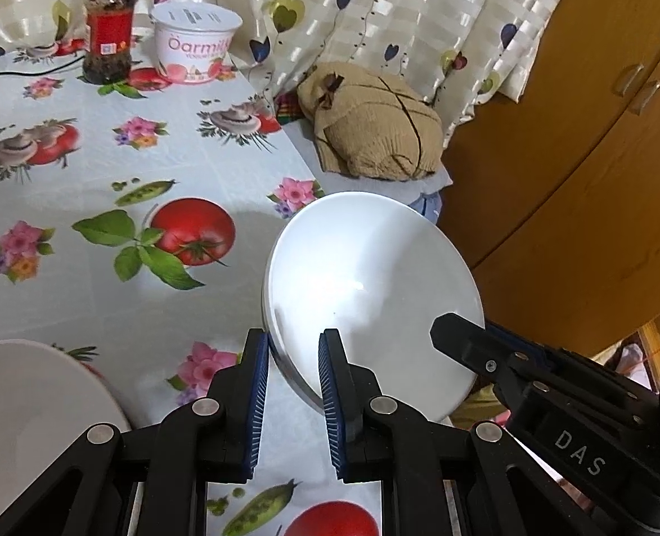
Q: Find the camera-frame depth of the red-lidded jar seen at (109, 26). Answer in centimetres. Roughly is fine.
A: 25 cm
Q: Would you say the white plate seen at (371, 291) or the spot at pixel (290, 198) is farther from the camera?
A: the spot at pixel (290, 198)
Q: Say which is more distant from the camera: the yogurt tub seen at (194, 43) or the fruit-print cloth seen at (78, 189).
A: the yogurt tub
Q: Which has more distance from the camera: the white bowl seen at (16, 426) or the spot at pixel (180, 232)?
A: the spot at pixel (180, 232)
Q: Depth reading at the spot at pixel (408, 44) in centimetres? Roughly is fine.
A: 67 cm
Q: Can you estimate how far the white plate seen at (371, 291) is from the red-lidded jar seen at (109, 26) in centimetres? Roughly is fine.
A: 38 cm
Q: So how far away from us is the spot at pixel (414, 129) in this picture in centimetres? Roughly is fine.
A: 57 cm
